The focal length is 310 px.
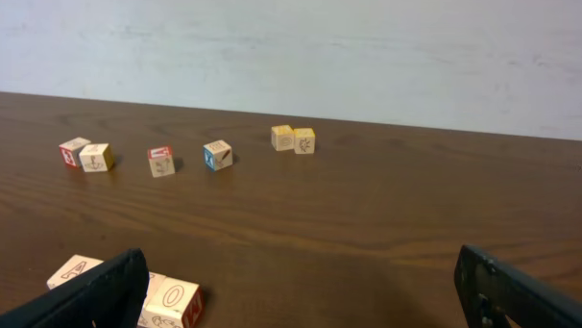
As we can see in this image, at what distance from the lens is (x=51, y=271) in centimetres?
28.8

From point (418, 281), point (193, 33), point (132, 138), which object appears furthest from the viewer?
point (193, 33)

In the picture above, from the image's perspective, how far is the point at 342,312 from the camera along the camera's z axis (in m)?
0.262

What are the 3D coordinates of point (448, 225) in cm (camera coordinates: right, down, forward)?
(18.1, 7.1, 35.5)

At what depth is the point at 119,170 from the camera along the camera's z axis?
1.411 feet

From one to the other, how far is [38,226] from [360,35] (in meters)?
0.501

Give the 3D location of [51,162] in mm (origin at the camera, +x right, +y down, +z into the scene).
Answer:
(-341, -3, 444)

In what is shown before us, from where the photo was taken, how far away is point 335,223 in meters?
0.353

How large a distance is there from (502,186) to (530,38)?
0.239 m

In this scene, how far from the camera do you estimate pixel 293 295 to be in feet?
0.900

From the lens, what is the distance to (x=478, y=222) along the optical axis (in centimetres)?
36.0

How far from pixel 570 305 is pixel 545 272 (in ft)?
1.046

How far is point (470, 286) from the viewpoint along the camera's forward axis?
84mm

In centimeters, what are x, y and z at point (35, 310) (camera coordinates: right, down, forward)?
(-5.2, 3.0, 6.4)

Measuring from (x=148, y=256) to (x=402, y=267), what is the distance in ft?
0.817

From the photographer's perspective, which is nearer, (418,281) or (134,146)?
(418,281)

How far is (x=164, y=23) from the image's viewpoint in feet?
1.804

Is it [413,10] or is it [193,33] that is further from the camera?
[193,33]

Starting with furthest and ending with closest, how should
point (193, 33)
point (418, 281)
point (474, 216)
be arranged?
point (193, 33), point (474, 216), point (418, 281)

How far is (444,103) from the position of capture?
1.756 ft

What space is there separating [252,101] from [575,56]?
1.748 feet

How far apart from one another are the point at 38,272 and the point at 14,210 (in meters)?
0.120

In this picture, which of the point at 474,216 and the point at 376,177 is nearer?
the point at 474,216
